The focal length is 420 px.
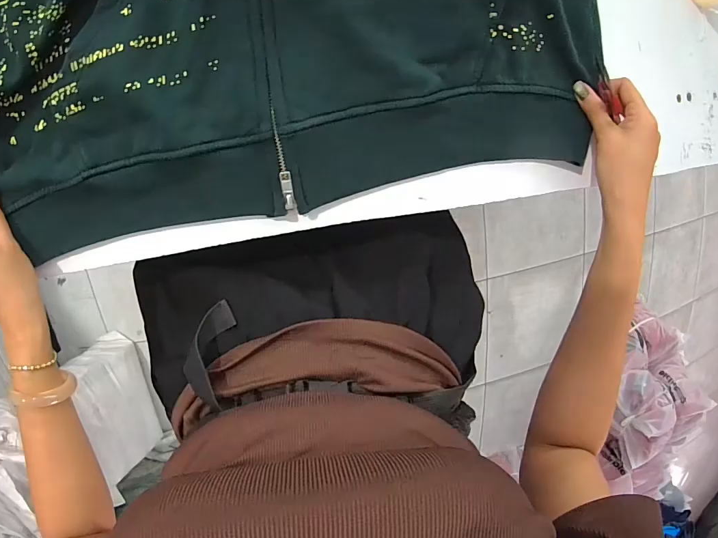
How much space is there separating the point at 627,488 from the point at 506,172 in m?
1.188

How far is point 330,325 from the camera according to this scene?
1.086ft

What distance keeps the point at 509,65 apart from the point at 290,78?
178 mm

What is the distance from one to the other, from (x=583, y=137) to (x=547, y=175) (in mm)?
52

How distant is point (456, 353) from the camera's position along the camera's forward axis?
1.355 feet

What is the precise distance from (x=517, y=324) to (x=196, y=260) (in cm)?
120.6

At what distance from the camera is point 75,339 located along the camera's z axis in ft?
3.603

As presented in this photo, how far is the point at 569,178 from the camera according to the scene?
1.162 ft

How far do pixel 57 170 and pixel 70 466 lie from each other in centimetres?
25.4

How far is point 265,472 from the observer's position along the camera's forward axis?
23.4cm

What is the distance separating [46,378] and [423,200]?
13.57 inches

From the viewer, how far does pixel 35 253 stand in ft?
0.928

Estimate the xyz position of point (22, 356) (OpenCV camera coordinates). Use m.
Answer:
(-0.262, 0.077, 0.249)

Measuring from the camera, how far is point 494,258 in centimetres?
125.6

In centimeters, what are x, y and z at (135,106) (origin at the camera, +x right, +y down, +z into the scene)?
(-16.3, -12.0, 26.1)

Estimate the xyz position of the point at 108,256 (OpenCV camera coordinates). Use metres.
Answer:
(-0.210, -0.008, 0.309)

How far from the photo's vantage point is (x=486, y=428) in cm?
147.5

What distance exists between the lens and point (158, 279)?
387 mm
